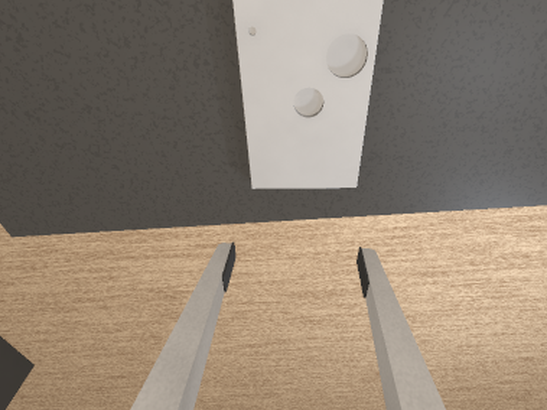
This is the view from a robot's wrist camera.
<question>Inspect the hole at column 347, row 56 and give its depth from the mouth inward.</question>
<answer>around 0.5 cm</answer>
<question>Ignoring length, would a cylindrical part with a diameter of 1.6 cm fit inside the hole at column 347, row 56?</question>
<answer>yes</answer>
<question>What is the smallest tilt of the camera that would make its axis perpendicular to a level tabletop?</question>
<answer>around 38 deg</answer>
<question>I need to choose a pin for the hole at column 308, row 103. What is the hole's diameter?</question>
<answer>around 2.8 cm</answer>
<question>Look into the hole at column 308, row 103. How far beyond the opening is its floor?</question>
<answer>around 0.6 cm</answer>
